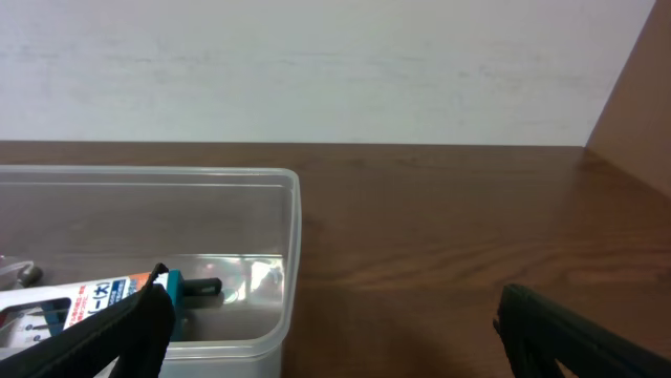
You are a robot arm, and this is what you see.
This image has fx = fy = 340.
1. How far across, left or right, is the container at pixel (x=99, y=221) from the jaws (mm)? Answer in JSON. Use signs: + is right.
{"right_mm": -229}
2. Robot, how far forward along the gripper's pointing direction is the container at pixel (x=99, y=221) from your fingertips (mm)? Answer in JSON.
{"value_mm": 212}
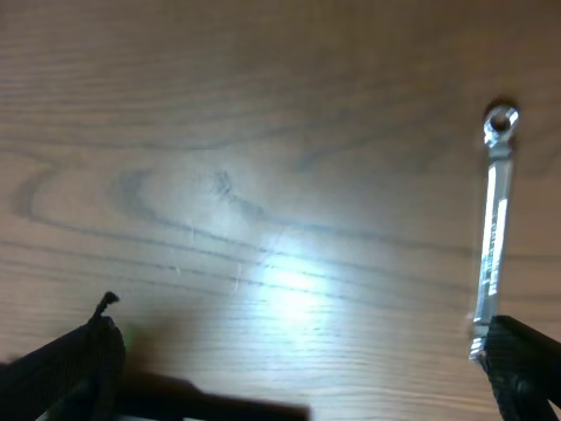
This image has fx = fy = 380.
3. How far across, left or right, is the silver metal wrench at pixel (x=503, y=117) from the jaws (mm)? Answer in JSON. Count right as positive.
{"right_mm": 107}
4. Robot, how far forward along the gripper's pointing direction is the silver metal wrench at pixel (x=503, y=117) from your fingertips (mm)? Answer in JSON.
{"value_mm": 131}
